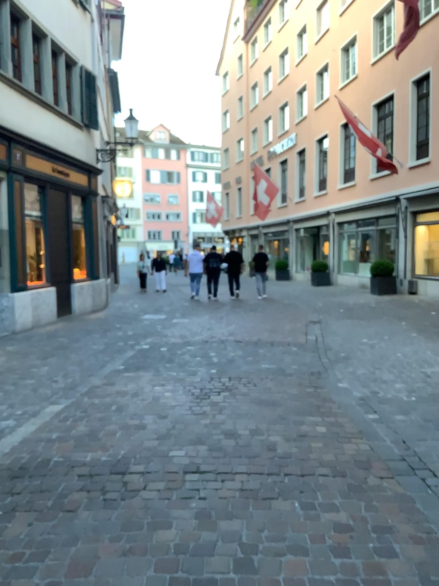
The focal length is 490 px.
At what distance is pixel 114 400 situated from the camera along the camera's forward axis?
4.46 meters

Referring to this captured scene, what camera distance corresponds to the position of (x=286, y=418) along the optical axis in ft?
13.0

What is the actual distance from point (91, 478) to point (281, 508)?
114 cm

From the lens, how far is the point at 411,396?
4.54 metres

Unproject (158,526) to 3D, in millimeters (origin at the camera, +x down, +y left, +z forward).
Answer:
(1156, 293, 2377)

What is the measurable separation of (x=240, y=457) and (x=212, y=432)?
1.59 ft

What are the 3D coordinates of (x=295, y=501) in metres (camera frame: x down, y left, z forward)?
(1.15, -0.41, 2.63)

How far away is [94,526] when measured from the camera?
2.39 metres

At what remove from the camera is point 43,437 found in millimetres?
3660

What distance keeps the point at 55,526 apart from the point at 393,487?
6.09 ft

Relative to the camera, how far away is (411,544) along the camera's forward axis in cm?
227

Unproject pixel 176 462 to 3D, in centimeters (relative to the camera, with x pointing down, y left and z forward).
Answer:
(111, 27, 312)

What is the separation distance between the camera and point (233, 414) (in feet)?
13.3

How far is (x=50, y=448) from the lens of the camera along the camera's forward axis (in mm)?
3434

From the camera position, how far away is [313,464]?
10.2 feet
